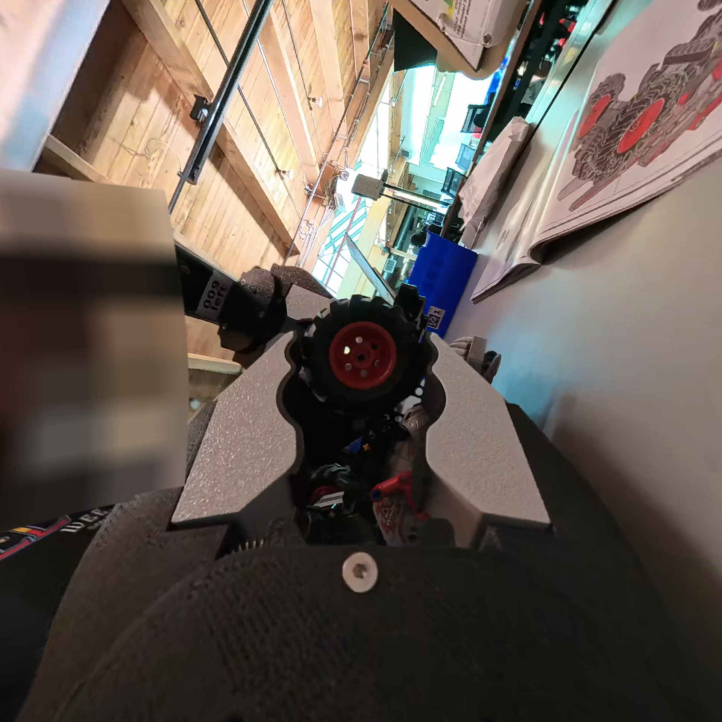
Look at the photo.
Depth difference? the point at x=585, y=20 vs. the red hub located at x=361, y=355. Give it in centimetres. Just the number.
27.3
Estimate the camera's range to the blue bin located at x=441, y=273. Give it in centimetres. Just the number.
56.5
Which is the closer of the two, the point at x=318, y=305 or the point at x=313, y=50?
point at x=318, y=305
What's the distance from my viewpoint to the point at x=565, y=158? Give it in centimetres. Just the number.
20.3
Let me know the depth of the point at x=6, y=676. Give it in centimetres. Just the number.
15.5
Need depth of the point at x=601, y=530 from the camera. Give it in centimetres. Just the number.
5.9
